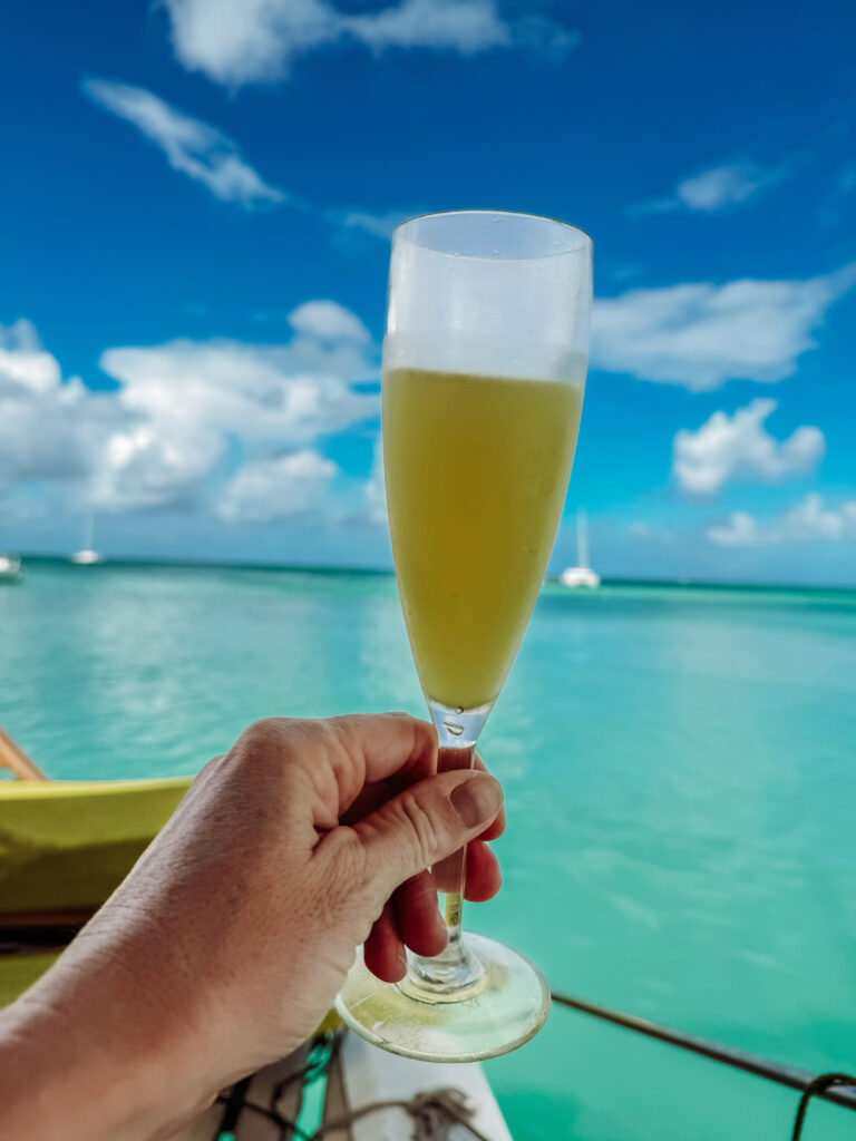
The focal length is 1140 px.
Depth-wise, which is further back, point [114, 932] or the glass base?
The glass base
Camera distance of the glass stem?
288 mm
Quick check: how far is point [114, 932] from the yellow drink at [473, 516]?
122 mm
